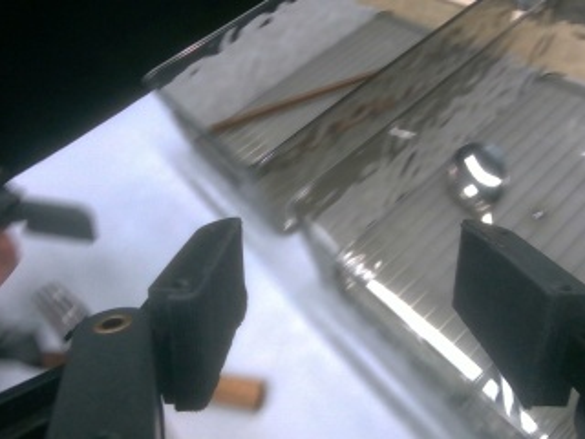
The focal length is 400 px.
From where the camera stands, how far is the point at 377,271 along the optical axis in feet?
0.828

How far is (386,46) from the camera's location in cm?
39.1

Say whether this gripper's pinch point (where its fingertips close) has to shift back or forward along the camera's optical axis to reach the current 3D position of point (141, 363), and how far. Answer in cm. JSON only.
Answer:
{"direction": "back", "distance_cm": 5.5}

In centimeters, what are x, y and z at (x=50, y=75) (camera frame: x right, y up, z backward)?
(-26.6, 15.8, -45.1)

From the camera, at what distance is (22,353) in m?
0.182

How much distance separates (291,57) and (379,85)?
16.0 centimetres

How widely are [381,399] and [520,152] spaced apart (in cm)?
19.7

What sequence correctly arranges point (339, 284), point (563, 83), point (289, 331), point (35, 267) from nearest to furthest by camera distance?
1. point (339, 284)
2. point (289, 331)
3. point (563, 83)
4. point (35, 267)

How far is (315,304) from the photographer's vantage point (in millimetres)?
253

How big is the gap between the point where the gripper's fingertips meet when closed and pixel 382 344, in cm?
13.8

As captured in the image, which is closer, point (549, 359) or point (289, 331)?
point (549, 359)

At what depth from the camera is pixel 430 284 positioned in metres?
0.239

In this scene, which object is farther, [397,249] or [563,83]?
[563,83]

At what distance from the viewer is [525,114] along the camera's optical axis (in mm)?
296

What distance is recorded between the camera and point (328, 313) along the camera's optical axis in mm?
247

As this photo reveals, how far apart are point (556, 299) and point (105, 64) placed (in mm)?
520

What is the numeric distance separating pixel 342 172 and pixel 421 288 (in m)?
0.087

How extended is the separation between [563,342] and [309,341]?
184mm

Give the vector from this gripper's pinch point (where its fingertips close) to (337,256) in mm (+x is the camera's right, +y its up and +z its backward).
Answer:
(6, -11, -70)

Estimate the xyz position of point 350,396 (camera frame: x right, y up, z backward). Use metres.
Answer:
(0.032, -0.097, -0.217)

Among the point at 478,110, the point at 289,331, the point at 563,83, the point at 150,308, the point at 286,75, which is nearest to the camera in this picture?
the point at 150,308

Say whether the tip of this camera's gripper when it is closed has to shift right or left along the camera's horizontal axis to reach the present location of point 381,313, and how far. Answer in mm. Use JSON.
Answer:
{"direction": "right", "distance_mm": 24}

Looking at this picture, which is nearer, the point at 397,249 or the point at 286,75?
the point at 397,249

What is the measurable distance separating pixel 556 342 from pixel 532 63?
32.5cm

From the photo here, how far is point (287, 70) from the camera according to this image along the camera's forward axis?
39.2cm

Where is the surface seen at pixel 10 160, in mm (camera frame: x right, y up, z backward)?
(-319, 67, -465)

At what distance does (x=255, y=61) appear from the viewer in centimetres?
36.4
